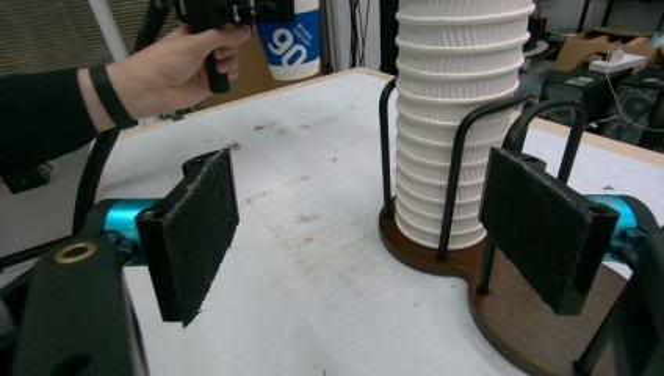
Which is closer to the camera if you compare pixel column 572, row 30 and pixel column 334, row 204?
Pixel column 334, row 204.
Which is closer to the camera if you compare pixel column 162, row 345 and pixel column 299, row 24?
Pixel column 162, row 345.
Which is closer to the camera if you compare pixel column 592, row 115 and pixel column 400, row 361?
Pixel column 400, row 361.
what is distance between pixel column 162, row 345 and pixel column 334, row 204
Give it in millimeters.
189 millimeters.
